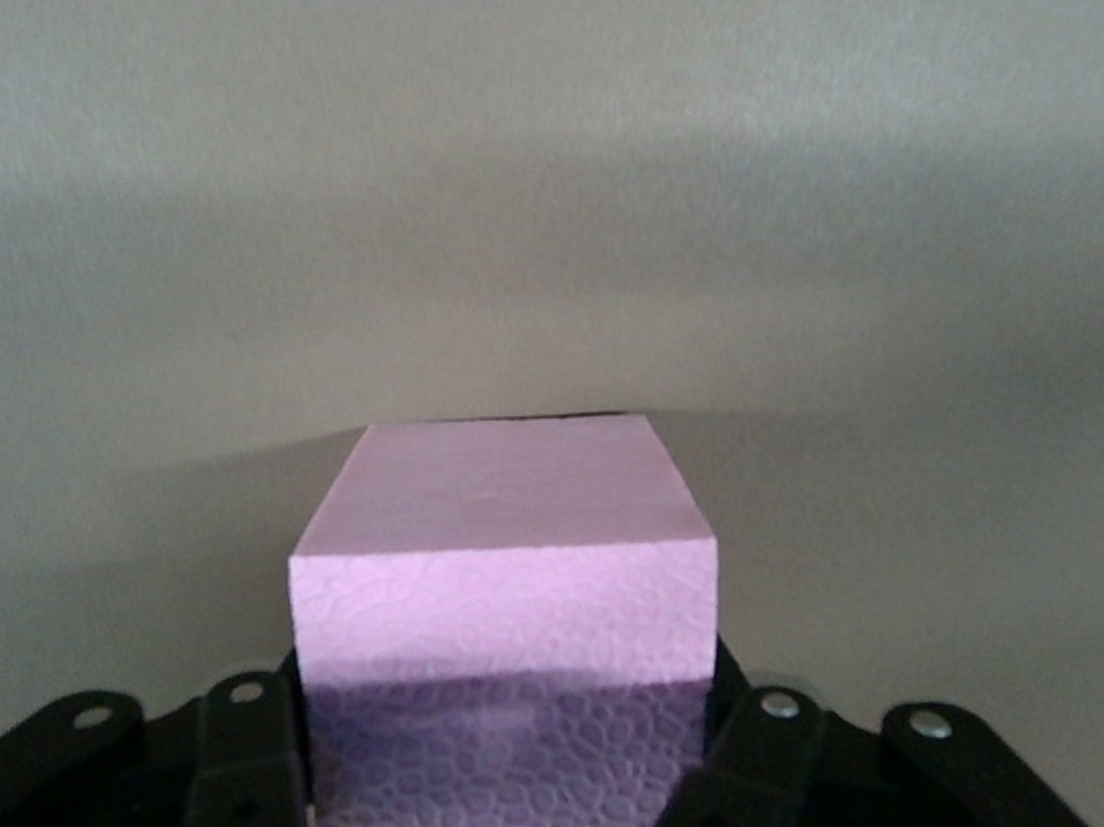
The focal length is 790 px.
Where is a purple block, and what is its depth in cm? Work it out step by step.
Location: (507, 580)
Opposite edges: (295, 625), (715, 619)
Size in the image = √((715 − 295)² + (625 − 619)²) = 420 px
Actual size ≈ 5.9 cm
Depth = focal length × actual size / size in the image = 790 × 5.9 / 420 = 11.1 cm
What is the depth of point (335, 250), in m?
0.155
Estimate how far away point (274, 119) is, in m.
0.150
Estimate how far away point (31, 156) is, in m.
0.145
